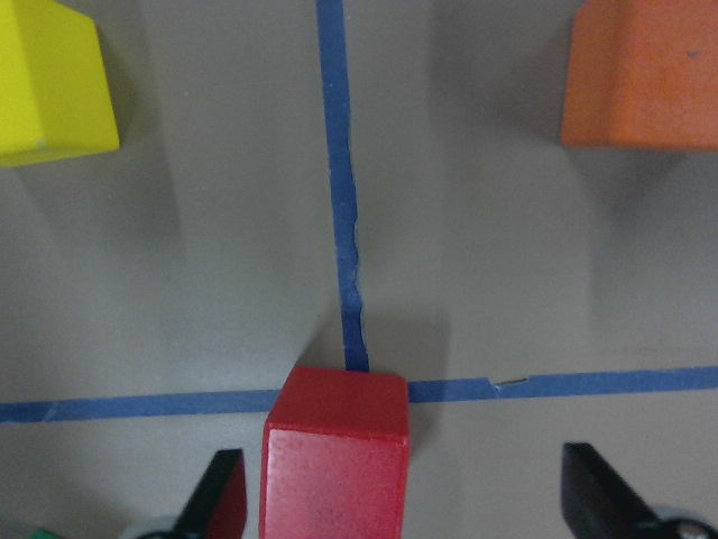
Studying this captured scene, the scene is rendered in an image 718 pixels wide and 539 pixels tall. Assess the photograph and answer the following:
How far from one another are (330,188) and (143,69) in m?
0.084

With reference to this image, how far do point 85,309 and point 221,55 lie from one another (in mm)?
119

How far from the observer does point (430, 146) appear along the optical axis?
198mm

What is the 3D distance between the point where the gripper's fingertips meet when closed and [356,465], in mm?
21

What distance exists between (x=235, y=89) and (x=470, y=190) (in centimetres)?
9.8

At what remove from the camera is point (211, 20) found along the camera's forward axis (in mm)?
193

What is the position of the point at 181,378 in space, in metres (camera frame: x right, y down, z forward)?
(-0.078, 0.047, 0.225)

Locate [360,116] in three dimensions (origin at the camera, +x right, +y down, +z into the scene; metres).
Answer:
(0.000, -0.059, 0.197)

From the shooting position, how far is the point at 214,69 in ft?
0.646

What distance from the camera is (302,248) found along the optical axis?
210mm

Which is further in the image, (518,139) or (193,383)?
(193,383)

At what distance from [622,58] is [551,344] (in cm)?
11.1

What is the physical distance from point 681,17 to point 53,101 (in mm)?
189

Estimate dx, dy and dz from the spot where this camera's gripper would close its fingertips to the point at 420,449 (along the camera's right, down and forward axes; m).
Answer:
(0.014, 0.019, 0.065)

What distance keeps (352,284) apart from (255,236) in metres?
0.044

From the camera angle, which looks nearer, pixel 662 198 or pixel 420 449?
pixel 662 198

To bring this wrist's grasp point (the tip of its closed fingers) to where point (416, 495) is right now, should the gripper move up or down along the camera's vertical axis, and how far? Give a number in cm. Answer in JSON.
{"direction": "down", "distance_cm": 4.1}

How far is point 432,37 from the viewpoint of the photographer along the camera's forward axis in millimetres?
190

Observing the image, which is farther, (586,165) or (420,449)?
(420,449)

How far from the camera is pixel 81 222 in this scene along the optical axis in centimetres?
21.3

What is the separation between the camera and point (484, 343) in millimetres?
213

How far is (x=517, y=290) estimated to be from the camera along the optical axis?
0.208m

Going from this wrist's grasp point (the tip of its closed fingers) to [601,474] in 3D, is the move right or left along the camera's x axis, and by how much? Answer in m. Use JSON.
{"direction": "right", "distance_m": 0.046}

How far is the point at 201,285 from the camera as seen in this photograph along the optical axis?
0.708 feet

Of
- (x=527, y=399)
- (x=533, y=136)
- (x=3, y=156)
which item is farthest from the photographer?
(x=527, y=399)

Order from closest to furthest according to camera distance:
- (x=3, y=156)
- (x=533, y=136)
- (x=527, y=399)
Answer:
(x=3, y=156), (x=533, y=136), (x=527, y=399)

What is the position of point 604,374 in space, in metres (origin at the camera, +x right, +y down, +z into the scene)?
(0.100, 0.042, 0.213)
